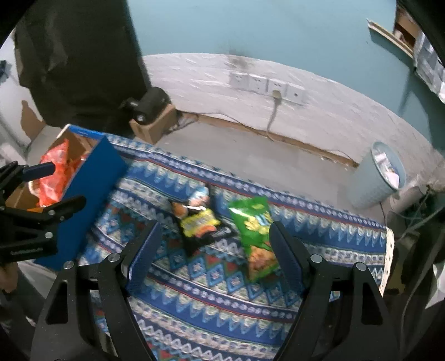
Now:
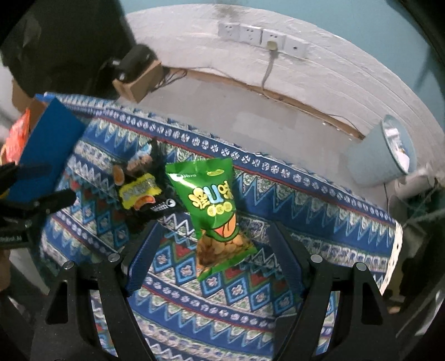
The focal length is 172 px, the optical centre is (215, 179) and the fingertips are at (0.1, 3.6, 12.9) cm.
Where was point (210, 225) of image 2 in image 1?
[260, 240]
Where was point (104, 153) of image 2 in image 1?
[155, 192]
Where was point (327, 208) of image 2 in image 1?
[332, 224]
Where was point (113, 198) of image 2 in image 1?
[168, 229]
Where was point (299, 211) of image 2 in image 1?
[313, 229]
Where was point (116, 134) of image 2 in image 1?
[167, 176]
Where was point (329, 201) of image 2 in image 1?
[333, 219]
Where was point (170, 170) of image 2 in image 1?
[230, 205]
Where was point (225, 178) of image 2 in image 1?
[265, 209]
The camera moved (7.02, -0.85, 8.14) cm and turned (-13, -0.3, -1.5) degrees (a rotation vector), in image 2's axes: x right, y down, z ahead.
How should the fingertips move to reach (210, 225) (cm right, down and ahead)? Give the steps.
Match in image 1: (260, 240)
Lens distortion: too large to triangulate
Depth ≈ 15.9 cm
Right of the camera = (x - centre x) * depth / focal length = (210 - 215) * 15.9 / 172 = -0.5 cm
Down from the camera = (y - centre y) * depth / focal length = (225 - 179) * 15.9 / 172 = 4.3 cm
From the fingertips = (right, down, depth) - fingertips = (-0.5, 4.3, 15.9) - (0.1, 3.6, 12.9) = (-0.6, 0.7, 3.0) cm
Between the fingers? no
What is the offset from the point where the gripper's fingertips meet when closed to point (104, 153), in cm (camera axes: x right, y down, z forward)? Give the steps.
Match in image 1: (155, 192)
Lens distortion: too large to triangulate
Depth ≈ 24.0 cm
Right of the camera ≈ -18.5 cm
Down from the camera ≈ -4.3 cm
From the fingertips = (right, down, depth) - fingertips = (-18.5, -4.3, 24.0) - (0.1, 3.6, 12.9) = (-18.6, -7.9, 11.1) cm
Between the fingers? no
